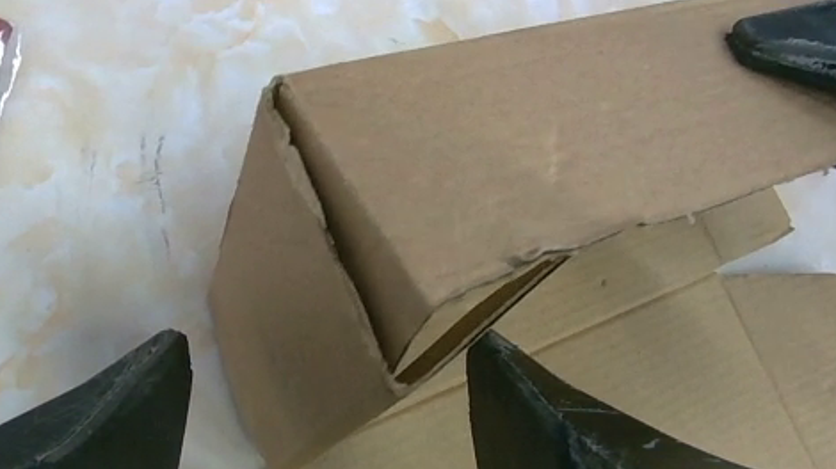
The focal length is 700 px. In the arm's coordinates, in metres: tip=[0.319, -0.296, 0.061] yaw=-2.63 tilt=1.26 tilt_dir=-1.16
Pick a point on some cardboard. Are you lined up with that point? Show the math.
Cardboard: pixel (420, 185)
Where the gripper would land, going straight down: (324, 346)
Gap right in the picture ~ -0.001 m
Gap up in the picture ~ 0.011 m
Picture right, in the arm's axes = (cos(yaw), sin(yaw)) = (cos(-2.63), sin(-2.63)) = (-0.872, -0.490)
Picture up, in the arm's axes = (-sin(yaw), cos(yaw)) = (0.490, -0.872)
Move = gap right * picture right + gap up * picture up = -0.001 * (-0.872, -0.490) + 0.011 * (0.490, -0.872) = (0.006, -0.009) m
New position = tip + move = (0.319, -0.296) + (0.006, -0.009) = (0.325, -0.305) m
Distance to move = sqrt(0.006**2 + (-0.009)**2) = 0.011 m
Lined up (within 0.02 m)? 0.011 < 0.02, so yes
